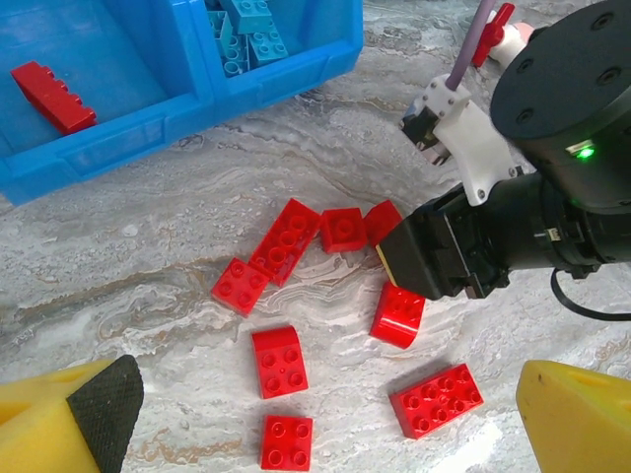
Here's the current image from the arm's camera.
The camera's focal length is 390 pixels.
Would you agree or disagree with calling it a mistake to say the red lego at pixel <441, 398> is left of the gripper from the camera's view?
agree
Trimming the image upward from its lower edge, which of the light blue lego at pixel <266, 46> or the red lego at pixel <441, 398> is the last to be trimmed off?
the light blue lego
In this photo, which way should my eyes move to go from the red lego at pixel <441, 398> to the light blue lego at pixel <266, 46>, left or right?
left
